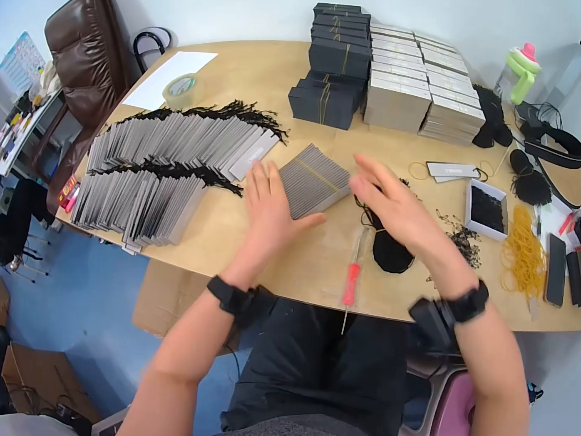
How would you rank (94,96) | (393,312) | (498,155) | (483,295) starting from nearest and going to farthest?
(483,295)
(393,312)
(498,155)
(94,96)

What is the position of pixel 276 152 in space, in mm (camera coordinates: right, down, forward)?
(-28, -131, 503)

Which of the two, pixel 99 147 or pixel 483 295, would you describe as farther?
pixel 99 147

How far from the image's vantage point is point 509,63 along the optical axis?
0.375 m

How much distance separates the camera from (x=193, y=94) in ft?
1.903

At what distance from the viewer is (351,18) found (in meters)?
0.494

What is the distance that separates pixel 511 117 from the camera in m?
0.515

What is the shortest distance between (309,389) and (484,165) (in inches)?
24.49

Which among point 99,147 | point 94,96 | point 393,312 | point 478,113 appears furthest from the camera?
point 94,96

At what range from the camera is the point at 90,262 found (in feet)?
3.639

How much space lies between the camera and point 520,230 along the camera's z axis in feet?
1.210

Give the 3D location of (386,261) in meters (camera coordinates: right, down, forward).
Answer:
(0.150, 0.067, 0.375)

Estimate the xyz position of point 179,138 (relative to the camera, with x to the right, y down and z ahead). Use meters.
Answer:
(-0.243, -0.176, 0.505)

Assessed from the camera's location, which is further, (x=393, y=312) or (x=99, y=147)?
(x=99, y=147)

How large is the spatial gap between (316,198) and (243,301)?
7.65 inches

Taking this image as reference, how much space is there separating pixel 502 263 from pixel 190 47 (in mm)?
1137

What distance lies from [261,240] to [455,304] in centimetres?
25.8

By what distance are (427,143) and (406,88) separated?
13.4cm

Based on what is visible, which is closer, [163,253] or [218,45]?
[163,253]

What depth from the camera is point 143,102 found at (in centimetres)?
62.4

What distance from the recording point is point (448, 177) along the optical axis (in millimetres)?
449

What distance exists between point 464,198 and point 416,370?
48.0cm

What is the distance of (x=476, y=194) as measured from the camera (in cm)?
41.7
